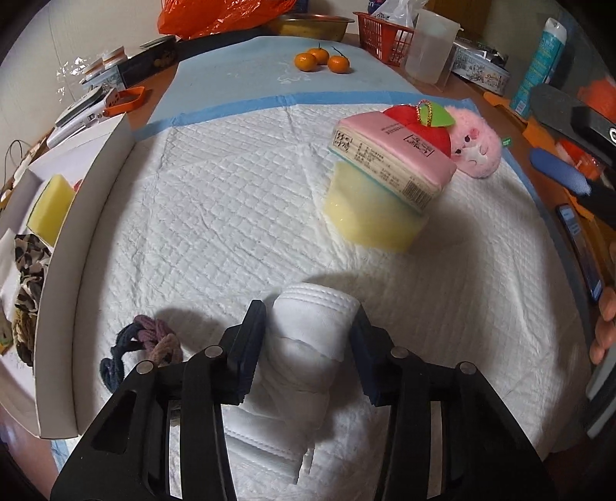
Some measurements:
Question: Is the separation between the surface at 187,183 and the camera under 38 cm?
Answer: yes

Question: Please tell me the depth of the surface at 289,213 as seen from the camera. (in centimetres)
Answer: 15.6 cm

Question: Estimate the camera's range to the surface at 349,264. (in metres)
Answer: 0.140 m

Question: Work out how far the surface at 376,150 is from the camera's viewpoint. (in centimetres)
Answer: 11.9 cm

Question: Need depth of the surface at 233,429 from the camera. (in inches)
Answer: 3.1 in

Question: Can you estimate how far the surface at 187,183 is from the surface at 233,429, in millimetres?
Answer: 170 mm

